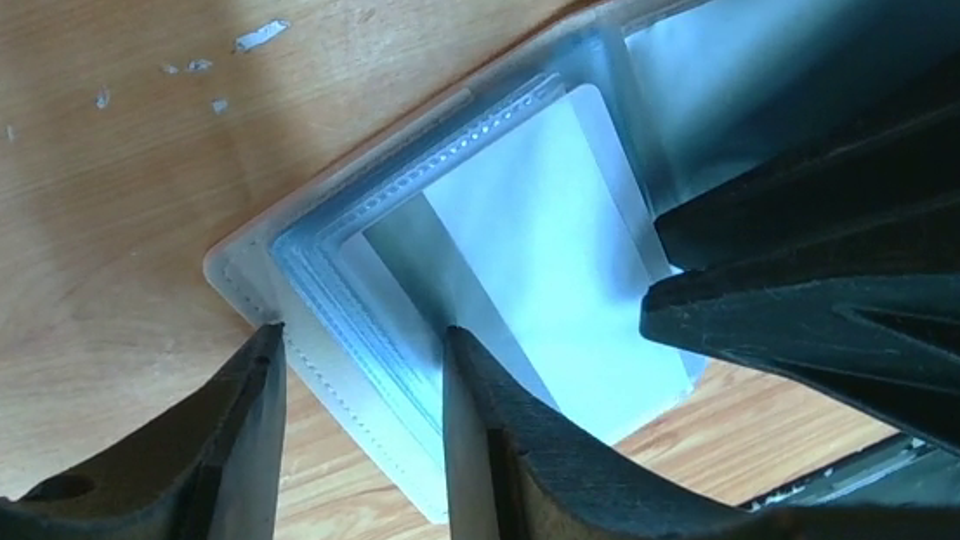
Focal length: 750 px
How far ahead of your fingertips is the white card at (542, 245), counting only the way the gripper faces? 13 millimeters
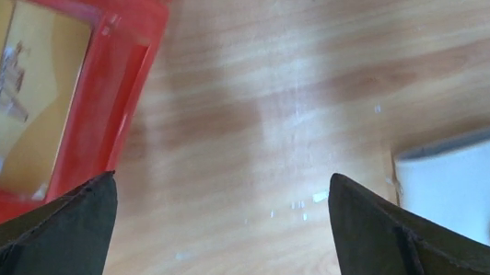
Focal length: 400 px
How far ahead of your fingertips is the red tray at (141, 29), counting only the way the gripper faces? 40 millimeters
